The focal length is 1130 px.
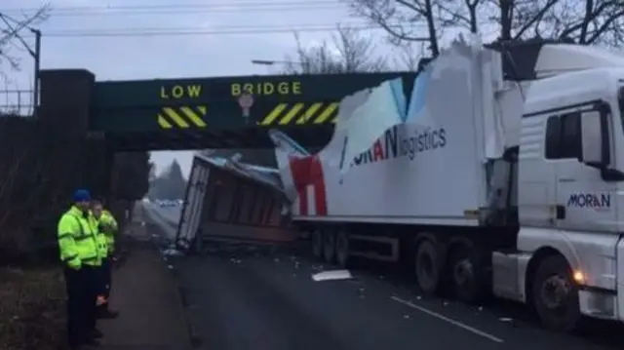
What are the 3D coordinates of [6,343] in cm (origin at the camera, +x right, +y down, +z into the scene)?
(-270, 149, 995)

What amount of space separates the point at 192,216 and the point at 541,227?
1751 cm

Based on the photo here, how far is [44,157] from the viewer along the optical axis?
22.4 metres

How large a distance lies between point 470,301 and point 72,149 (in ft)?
39.1

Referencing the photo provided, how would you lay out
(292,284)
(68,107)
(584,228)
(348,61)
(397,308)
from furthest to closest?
(348,61), (68,107), (292,284), (397,308), (584,228)

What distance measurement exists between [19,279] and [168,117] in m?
9.97

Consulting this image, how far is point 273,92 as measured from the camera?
88.3 ft

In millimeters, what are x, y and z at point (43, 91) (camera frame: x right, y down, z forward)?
(-6330, -1976, 26578)

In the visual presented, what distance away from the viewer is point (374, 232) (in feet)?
71.9

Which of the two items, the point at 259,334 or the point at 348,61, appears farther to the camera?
the point at 348,61

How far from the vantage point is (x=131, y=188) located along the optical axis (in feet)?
148

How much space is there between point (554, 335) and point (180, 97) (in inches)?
608

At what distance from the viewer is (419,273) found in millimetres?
18062

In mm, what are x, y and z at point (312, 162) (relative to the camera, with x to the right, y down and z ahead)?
(11, -299, 26562)

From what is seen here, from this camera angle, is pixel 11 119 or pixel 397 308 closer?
pixel 397 308

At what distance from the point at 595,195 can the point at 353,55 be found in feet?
164

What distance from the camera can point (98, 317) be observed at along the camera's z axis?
1355 centimetres

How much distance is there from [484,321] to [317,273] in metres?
8.98

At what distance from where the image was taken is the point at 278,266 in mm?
25938

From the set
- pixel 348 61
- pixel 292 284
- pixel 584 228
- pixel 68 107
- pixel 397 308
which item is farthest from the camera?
pixel 348 61

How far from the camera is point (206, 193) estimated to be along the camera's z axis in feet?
97.3

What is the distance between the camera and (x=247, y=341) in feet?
41.9

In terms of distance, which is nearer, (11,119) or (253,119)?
(11,119)
